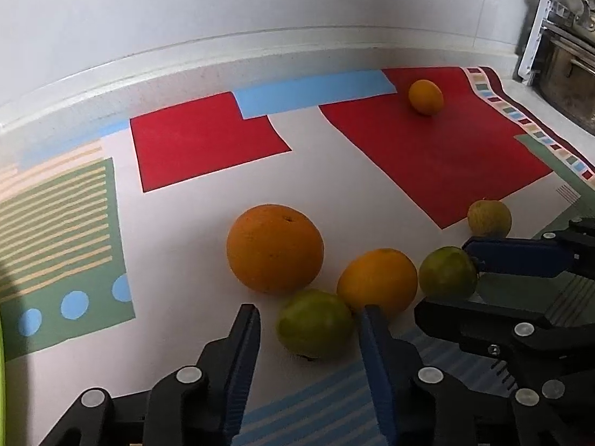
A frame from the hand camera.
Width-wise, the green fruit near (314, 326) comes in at 3 cm.
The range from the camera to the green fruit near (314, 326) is 12 cm.
